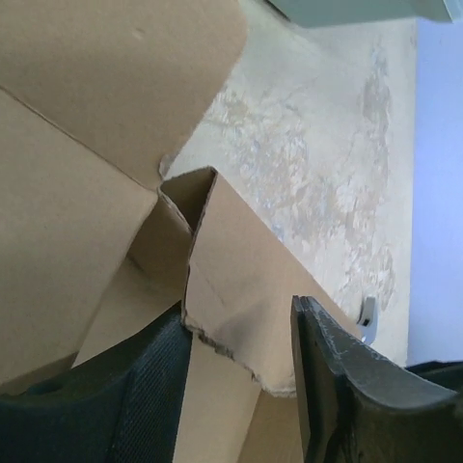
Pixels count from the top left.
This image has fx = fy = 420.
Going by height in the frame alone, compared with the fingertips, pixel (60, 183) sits higher.
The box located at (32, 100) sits 10.2 centimetres from the camera.
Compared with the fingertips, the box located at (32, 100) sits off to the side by 5.1 centimetres left.
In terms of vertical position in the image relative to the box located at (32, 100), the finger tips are further down.
